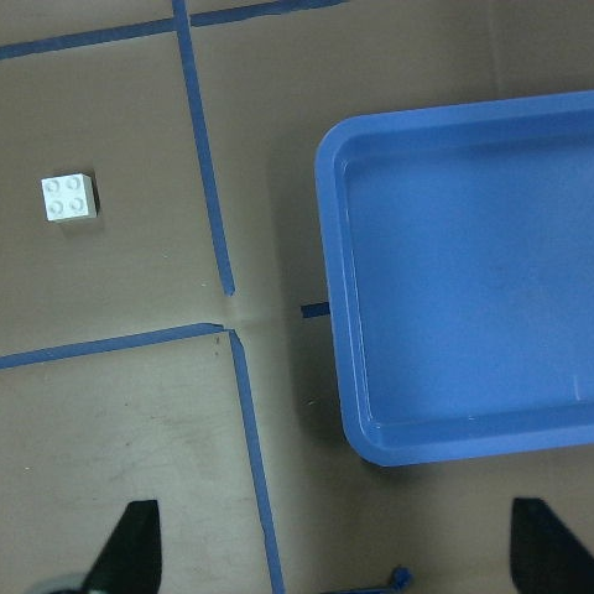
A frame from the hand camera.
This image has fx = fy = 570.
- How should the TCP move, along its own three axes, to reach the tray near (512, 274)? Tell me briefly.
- It's 16.1cm right, 4.3cm up and 30.8cm forward in the gripper's frame.
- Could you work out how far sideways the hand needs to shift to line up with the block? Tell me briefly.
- From here, 18.7cm left.
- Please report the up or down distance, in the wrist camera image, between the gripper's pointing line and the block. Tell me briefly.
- I'd say 10.4cm up.
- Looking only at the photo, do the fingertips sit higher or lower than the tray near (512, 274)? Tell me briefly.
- In the photo, the fingertips appear lower than the tray near (512, 274).
